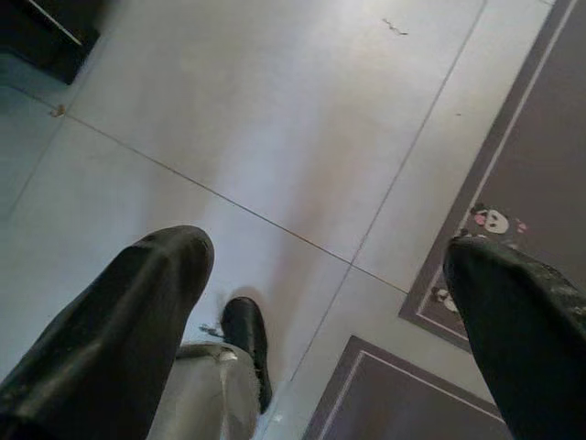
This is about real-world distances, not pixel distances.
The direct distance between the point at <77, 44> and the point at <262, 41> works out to 311 mm.
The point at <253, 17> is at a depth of 625 mm.
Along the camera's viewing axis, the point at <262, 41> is 625 mm out.
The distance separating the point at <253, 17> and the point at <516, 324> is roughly 668 mm.
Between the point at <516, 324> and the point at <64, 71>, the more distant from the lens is the point at <64, 71>.
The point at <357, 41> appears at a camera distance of 626 mm.
